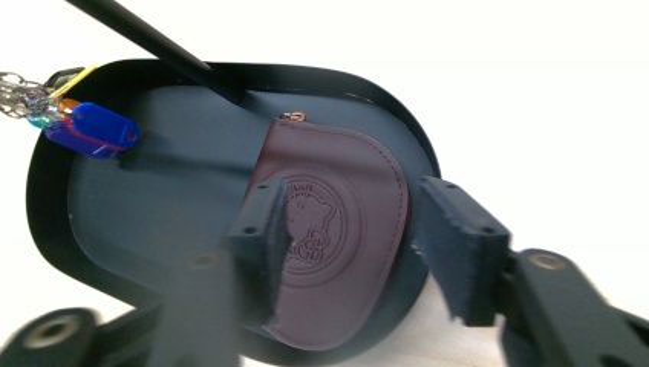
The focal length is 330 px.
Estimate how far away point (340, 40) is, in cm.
21.2
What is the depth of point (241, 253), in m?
0.073
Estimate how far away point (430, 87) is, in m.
0.187
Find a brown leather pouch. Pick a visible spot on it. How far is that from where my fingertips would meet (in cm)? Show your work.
Where the fingertips would meet: at (350, 202), depth: about 11.2 cm
Brown leather pouch: at (342, 172), depth: about 16.4 cm
Forward = object depth - fingertip depth = 16.4 - 11.2 = 5.2 cm
Right of the fingertips: about 0.0 cm
Down from the fingertips: about -1.2 cm
Distance = sqrt(forward^2 + right^2 + down^2) = sqrt(5.2^2 + 0.0^2 + (-1.2)^2) = 5.3 cm
